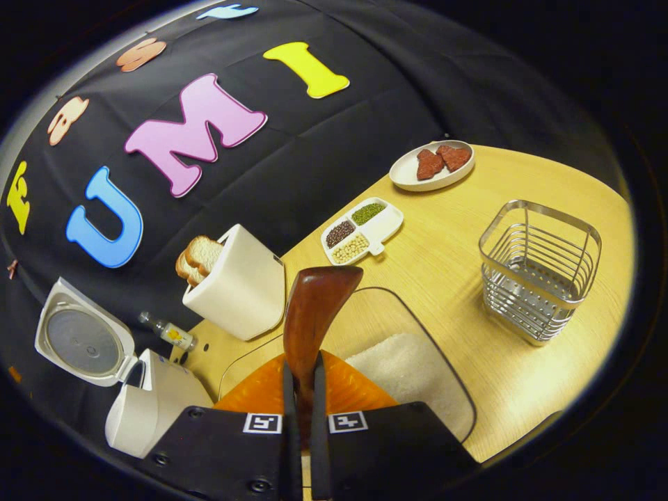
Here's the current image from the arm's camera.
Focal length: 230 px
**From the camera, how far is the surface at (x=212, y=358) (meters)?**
0.405 meters

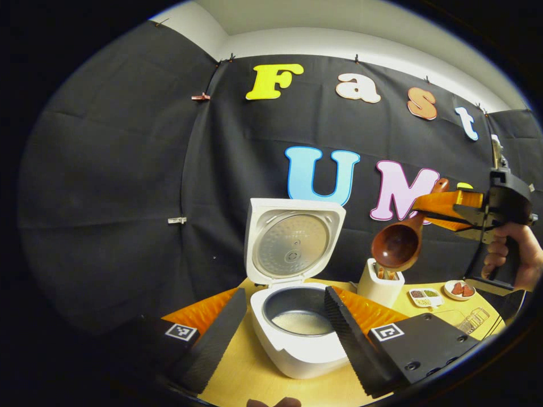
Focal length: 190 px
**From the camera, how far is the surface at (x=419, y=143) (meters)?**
0.615 meters

